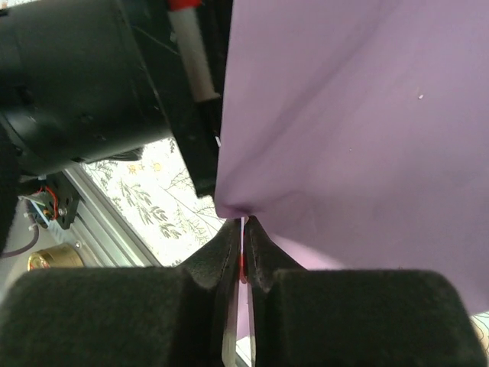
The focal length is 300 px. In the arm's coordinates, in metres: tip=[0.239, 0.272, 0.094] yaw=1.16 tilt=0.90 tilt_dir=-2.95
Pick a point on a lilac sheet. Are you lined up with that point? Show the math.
Lilac sheet: pixel (355, 137)
Where the gripper would land, going straight down: (295, 199)
Gap right in the image ≈ 0.032 m
Gap up in the image ≈ 0.041 m
Image right, in the arm's axes = (cos(yaw), sin(yaw)) = (cos(1.16), sin(1.16)) = (0.399, 0.917)
Image up, in the arm's axes = (-sin(yaw), cos(yaw)) = (-0.917, 0.399)
Move = gap right × image right + gap up × image up = 0.032 × (0.399, 0.917) + 0.041 × (-0.917, 0.399) = (-0.025, 0.046) m
Goal = tip + move = (0.239, 0.272) + (-0.025, 0.046) = (0.214, 0.318) m
Distance to move = √((-0.025)² + 0.046²) = 0.052 m
Lined up (within 0.02 m)? 0.052 ≥ 0.02, so no
